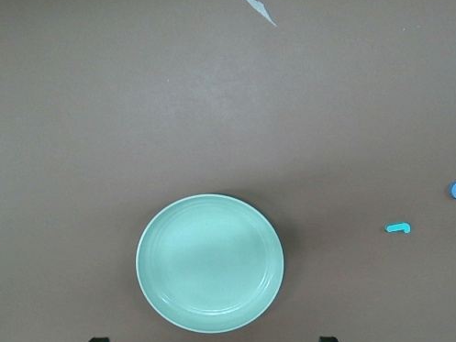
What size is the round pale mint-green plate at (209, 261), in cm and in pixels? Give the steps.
True span ≈ 19.9 cm
Edge pixels: (136, 263), (283, 263)
Apparent span = 283 − 136 = 147 px
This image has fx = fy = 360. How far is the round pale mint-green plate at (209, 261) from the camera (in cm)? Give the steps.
Depth = focal length × true span ÷ apparent span = 360 × 19.9 ÷ 147 = 48.7 cm
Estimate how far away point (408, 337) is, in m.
0.536
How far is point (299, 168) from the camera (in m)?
0.478
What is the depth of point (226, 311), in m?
0.510
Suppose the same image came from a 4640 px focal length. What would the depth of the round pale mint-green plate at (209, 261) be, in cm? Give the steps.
Depth = focal length × true span ÷ apparent span = 4640 × 19.9 ÷ 147 = 628.1 cm
